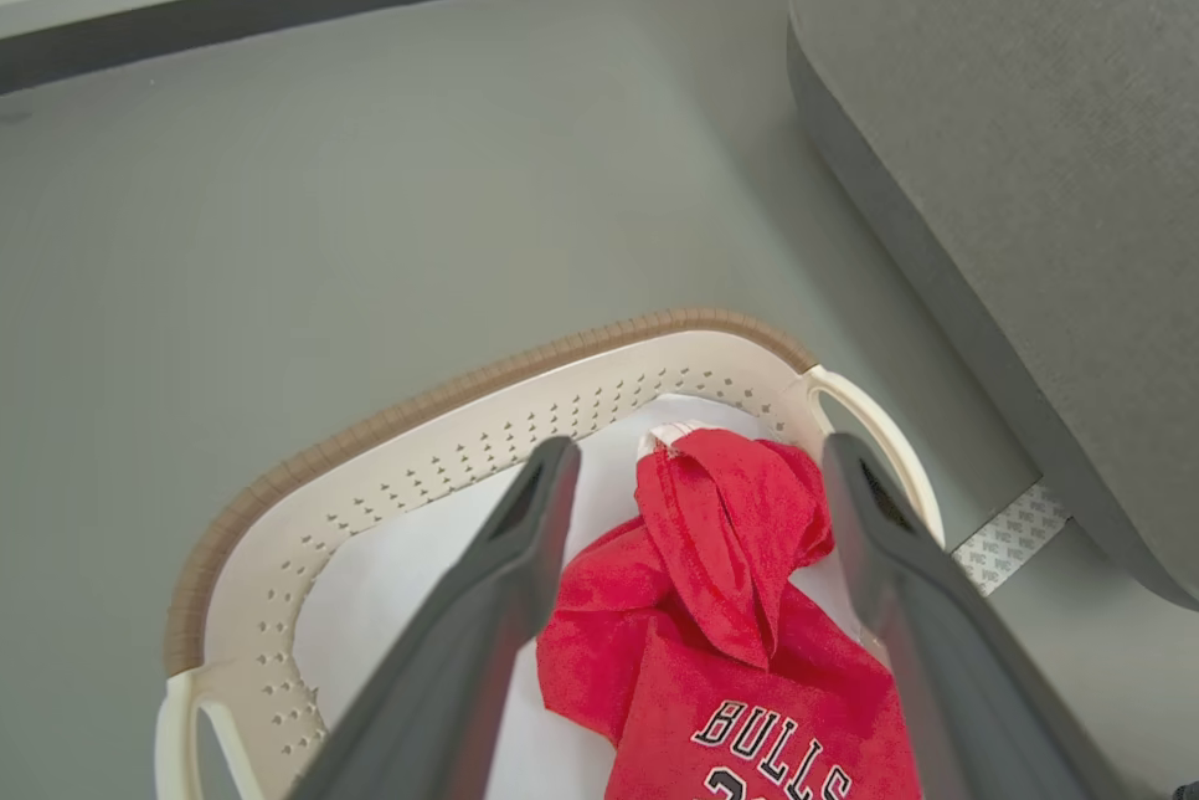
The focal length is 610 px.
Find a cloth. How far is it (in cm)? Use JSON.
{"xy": [701, 665], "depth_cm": 26.0}
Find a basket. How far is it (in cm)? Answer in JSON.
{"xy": [464, 431], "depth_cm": 28.9}
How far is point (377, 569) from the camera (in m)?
0.310
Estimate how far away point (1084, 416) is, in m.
0.384
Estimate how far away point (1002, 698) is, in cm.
6.2
